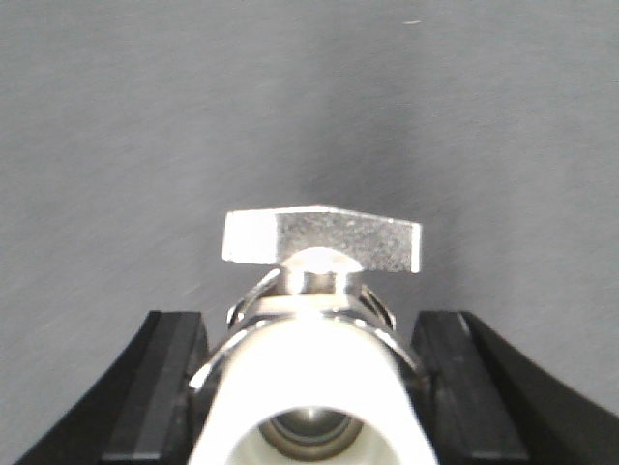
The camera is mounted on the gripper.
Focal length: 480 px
<question>Between the point at (x=405, y=178) and the point at (x=310, y=309), which is further from where the shot was taken?</question>
<answer>point at (x=405, y=178)</answer>
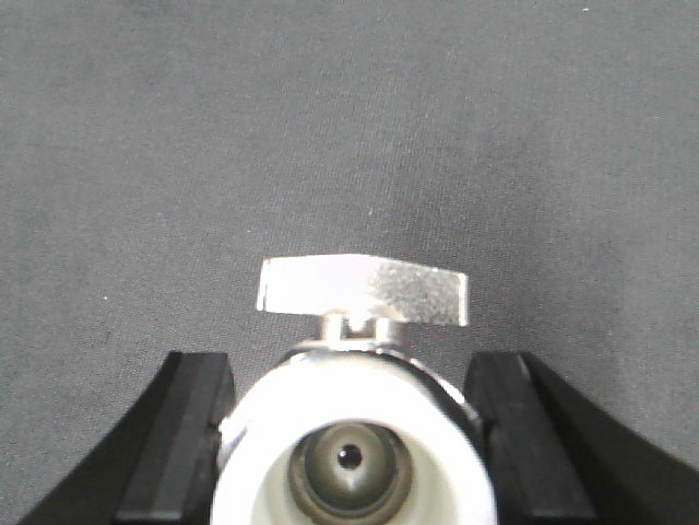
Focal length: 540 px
<question>Between the point at (x=308, y=415) and the point at (x=69, y=463), which is further from where the shot was taken?</question>
<answer>point at (x=69, y=463)</answer>
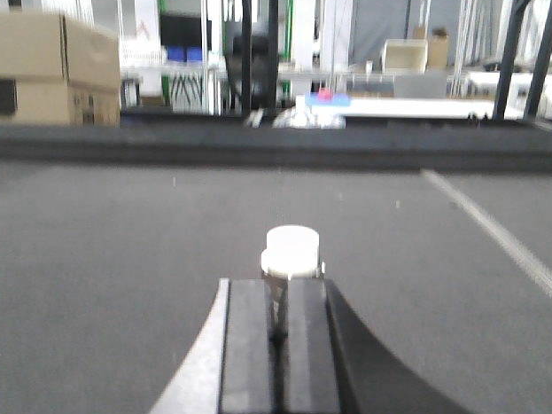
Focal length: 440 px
<question>Between the point at (x=475, y=238) and the point at (x=299, y=390), which is further from where the shot was taken?</question>
<answer>point at (x=475, y=238)</answer>
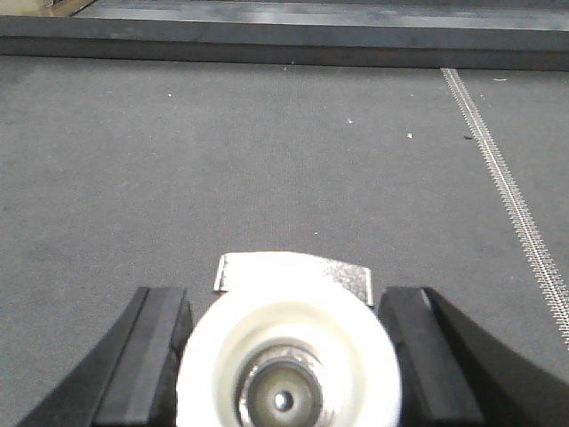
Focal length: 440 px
<question>Between the point at (x=437, y=326) and the point at (x=51, y=125), which is further from where the shot was taken?</question>
<answer>point at (x=51, y=125)</answer>
